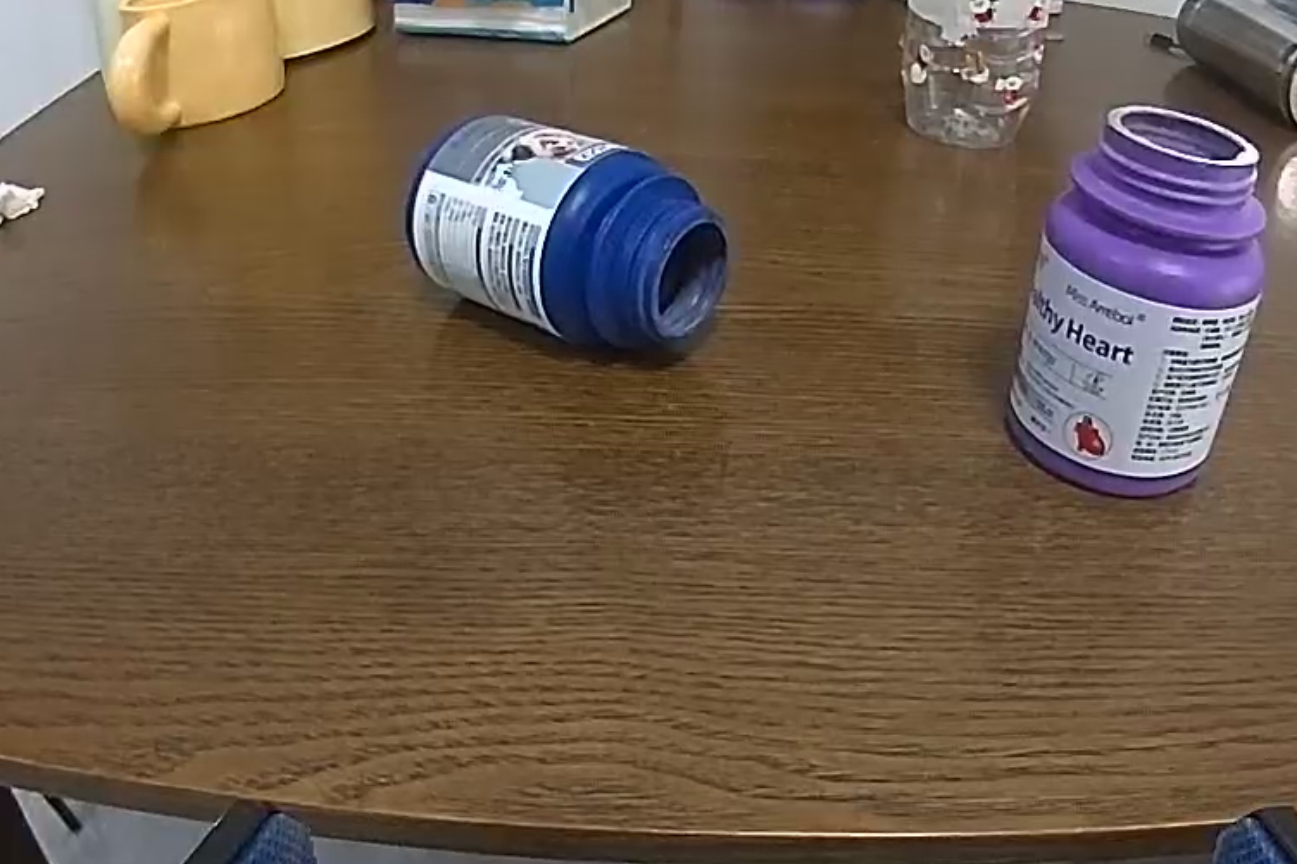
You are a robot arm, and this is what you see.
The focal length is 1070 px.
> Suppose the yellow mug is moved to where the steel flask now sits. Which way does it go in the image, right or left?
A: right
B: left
A: right
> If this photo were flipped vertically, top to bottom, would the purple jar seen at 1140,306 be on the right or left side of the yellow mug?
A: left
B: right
B: right
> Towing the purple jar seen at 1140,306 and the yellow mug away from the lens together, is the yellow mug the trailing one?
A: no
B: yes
A: no
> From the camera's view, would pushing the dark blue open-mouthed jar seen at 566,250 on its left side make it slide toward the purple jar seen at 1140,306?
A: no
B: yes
B: yes
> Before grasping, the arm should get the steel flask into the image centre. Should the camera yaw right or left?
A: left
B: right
B: right
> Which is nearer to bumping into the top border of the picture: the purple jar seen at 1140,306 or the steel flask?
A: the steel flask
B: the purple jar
A: the steel flask
